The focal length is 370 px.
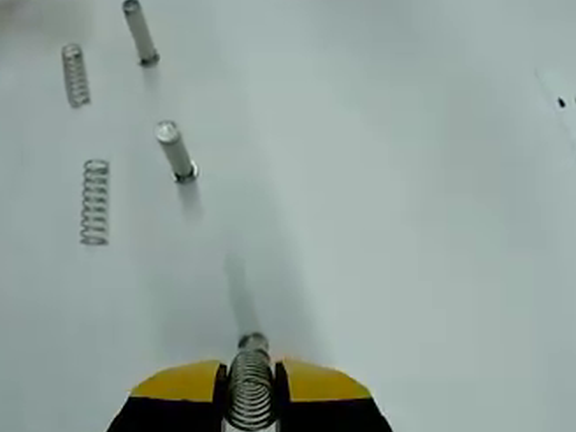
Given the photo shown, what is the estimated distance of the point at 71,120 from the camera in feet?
0.72

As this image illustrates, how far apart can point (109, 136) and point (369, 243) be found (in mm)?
180

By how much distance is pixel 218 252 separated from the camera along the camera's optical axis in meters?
0.21

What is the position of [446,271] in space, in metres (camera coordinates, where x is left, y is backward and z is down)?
(-0.105, -0.227, 0.037)

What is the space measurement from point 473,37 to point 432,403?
301mm

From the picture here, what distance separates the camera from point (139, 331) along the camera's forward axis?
0.19 m

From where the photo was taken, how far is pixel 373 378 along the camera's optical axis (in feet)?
0.67

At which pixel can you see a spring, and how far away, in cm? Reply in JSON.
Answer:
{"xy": [253, 396], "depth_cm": 10.2}

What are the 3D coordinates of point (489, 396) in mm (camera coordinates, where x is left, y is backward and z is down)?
(-145, -211, 125)

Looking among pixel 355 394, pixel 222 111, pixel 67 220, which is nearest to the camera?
pixel 355 394

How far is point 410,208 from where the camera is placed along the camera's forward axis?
0.23m

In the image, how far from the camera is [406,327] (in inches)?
8.46

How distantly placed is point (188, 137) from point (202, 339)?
0.12 m

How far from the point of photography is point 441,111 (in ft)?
0.84

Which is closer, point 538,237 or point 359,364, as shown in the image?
point 359,364

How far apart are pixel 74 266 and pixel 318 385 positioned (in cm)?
17.3

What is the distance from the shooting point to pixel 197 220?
8.44 inches

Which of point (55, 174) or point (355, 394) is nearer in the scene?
point (355, 394)
